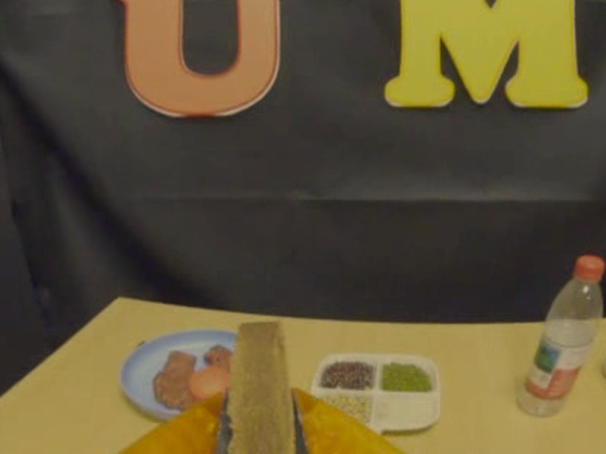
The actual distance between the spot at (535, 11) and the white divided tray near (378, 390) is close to 71 centimetres.
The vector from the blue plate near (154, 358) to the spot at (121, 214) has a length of 34 centimetres.
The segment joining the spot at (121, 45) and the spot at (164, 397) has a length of 65 centimetres.
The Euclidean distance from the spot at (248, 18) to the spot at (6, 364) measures 87 centimetres.
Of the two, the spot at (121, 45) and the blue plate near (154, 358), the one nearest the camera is the blue plate near (154, 358).
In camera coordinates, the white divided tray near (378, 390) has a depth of 58 centimetres.
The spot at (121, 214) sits 85 centimetres from the camera.
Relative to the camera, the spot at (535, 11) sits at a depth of 69 centimetres.
